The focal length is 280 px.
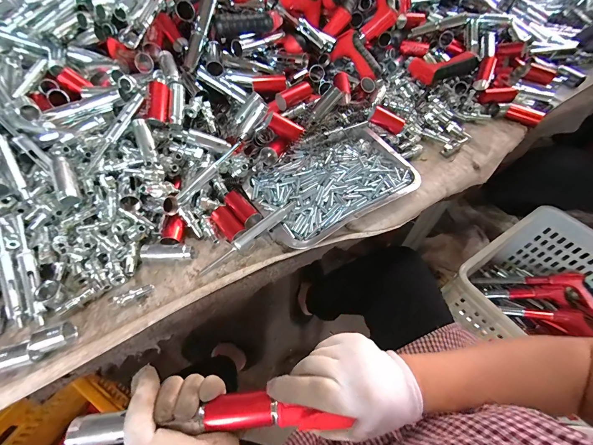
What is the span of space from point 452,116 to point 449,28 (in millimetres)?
259

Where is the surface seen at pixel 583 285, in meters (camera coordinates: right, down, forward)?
(0.840, 0.184, 0.817)

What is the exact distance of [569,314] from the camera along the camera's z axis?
30.70 inches

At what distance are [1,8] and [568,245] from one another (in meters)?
1.458

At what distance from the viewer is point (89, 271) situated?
1.247 ft

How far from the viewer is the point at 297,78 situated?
58.3 cm

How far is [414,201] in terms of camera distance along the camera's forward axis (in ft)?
1.527

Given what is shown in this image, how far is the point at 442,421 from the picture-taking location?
0.261 metres

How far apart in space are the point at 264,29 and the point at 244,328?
0.764 meters

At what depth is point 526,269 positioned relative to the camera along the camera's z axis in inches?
37.50

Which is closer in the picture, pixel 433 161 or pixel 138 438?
pixel 138 438

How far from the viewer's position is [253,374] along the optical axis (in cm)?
79.3

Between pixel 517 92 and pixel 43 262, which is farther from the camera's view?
pixel 517 92

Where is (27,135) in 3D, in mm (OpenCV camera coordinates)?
(-400, -129, 415)

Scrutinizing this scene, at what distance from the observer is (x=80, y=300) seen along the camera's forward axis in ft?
1.163

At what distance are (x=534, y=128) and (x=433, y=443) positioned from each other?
68.7cm

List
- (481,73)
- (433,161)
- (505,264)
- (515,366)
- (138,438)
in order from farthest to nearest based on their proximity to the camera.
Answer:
(505,264) → (481,73) → (433,161) → (515,366) → (138,438)

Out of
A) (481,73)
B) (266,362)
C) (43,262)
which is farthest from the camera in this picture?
(266,362)

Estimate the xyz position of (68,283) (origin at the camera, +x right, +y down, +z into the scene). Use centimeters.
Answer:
(-30.9, 8.3, 37.8)

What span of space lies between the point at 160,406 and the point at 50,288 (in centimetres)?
23.0

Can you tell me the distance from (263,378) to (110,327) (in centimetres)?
56.1

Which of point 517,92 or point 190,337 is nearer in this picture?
point 517,92

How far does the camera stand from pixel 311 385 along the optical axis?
0.790 ft
